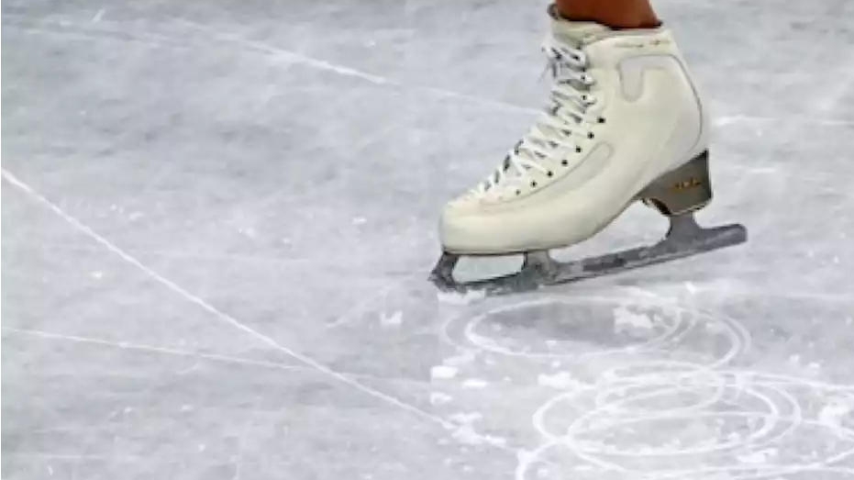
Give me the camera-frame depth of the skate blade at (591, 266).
roughly 274 centimeters
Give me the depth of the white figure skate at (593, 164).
roughly 272 centimeters
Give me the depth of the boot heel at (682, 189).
roughly 276 centimeters
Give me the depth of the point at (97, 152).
roughly 309 centimeters
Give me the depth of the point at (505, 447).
roughly 239 centimeters
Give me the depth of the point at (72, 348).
roughly 258 centimeters
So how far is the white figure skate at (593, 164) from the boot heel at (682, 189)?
roughly 9 centimeters
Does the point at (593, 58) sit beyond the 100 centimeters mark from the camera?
yes
